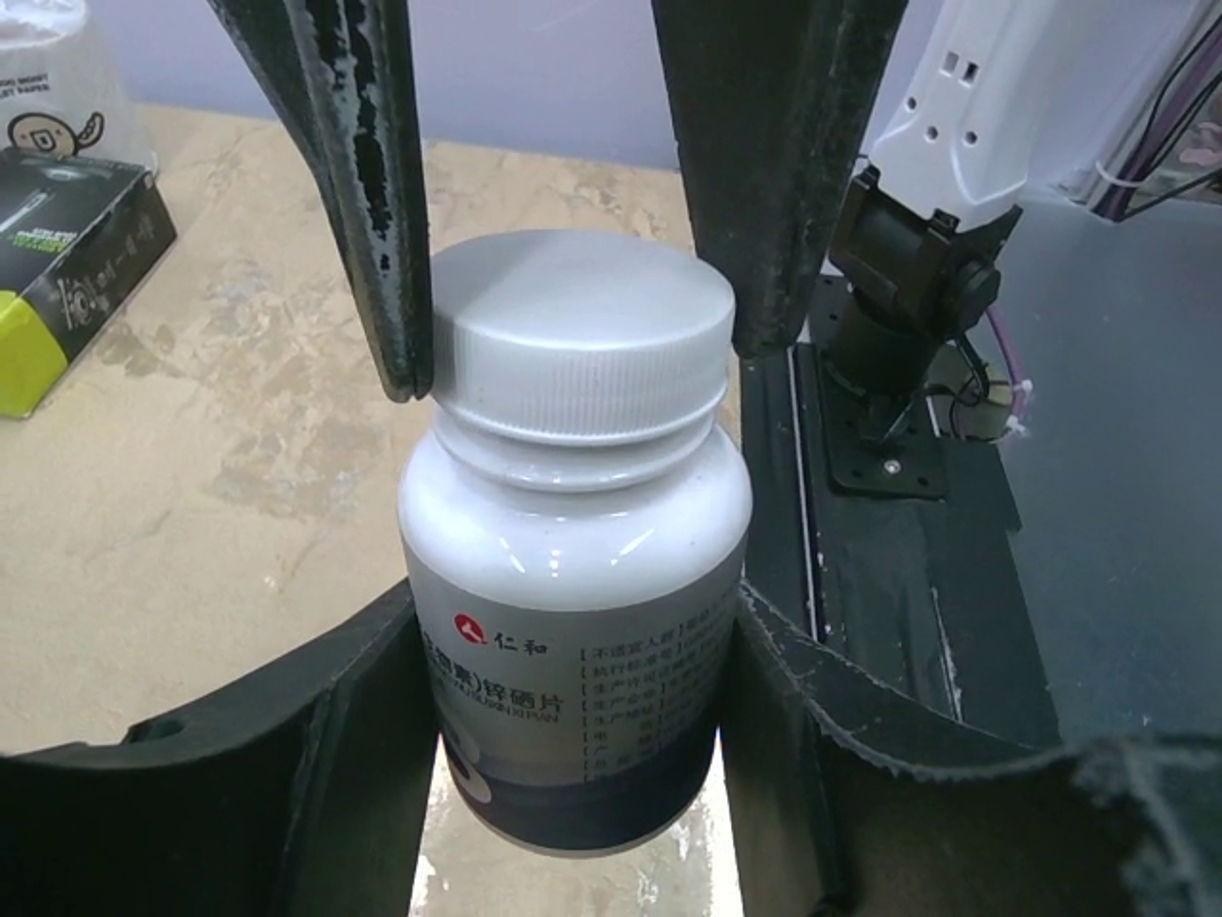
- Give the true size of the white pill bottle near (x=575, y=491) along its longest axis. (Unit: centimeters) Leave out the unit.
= 9.7
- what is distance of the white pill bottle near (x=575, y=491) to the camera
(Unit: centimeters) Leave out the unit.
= 8.6
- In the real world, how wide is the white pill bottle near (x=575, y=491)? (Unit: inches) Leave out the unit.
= 1.8
